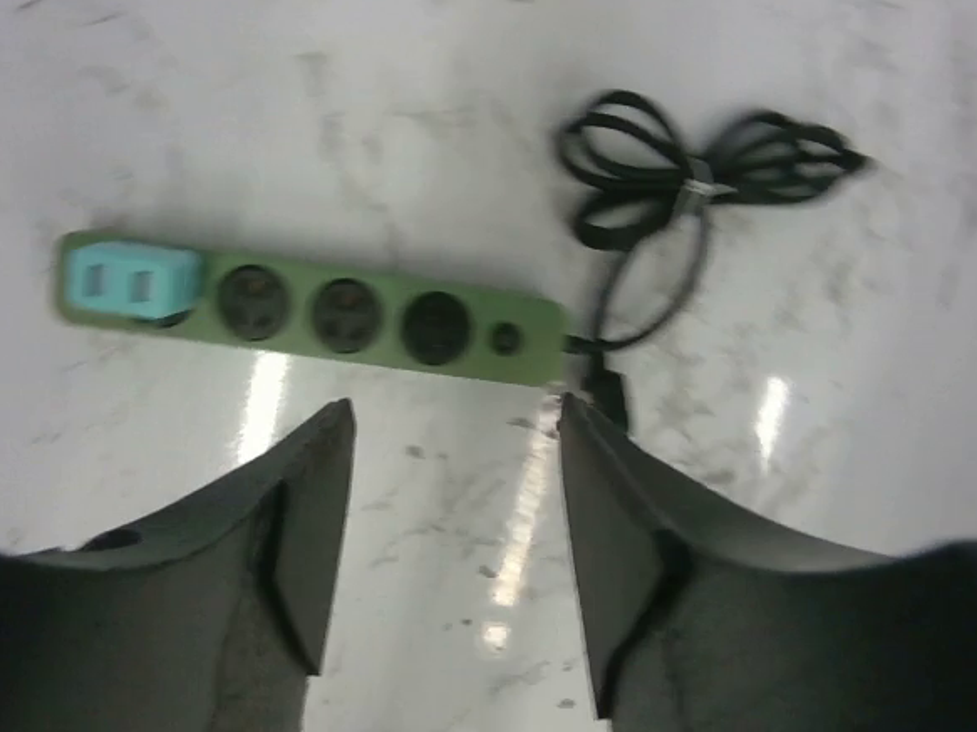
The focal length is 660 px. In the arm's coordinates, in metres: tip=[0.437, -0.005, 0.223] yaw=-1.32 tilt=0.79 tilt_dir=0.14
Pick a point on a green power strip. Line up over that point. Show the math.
Green power strip: at (268, 304)
Where the gripper would land: (418, 334)
Gap right in the picture ≈ -0.071 m
Gap up in the picture ≈ 0.015 m
Picture right, in the arm's axes = (cos(yaw), sin(yaw)) = (cos(-1.32), sin(-1.32)) = (0.248, -0.969)
Picture up, in the arm's axes = (-sin(yaw), cos(yaw)) = (0.969, 0.248)
Move = gap right * picture right + gap up * picture up = -0.071 * (0.248, -0.969) + 0.015 * (0.969, 0.248) = (-0.003, 0.073) m
New position = tip + move = (0.437, -0.005) + (-0.003, 0.073) = (0.434, 0.068) m
Distance to move = sqrt((-0.003)^2 + 0.073^2) = 0.073 m
Lined up before moving (within 0.02 m)? 0.073 >= 0.02, so no
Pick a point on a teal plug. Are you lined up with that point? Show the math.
Teal plug: at (119, 278)
Where the gripper would land: (418, 334)
Gap right in the picture ≈ -0.121 m
Gap up in the picture ≈ 0.029 m
Picture right, in the arm's axes = (cos(yaw), sin(yaw)) = (cos(-1.32), sin(-1.32)) = (0.248, -0.969)
Picture up, in the arm's axes = (-sin(yaw), cos(yaw)) = (0.969, 0.248)
Move = gap right * picture right + gap up * picture up = -0.121 * (0.248, -0.969) + 0.029 * (0.969, 0.248) = (-0.002, 0.124) m
New position = tip + move = (0.437, -0.005) + (-0.002, 0.124) = (0.435, 0.119) m
Distance to move = sqrt((-0.002)^2 + 0.124^2) = 0.124 m
Lined up (within 0.02 m)? 0.124 >= 0.02, so no
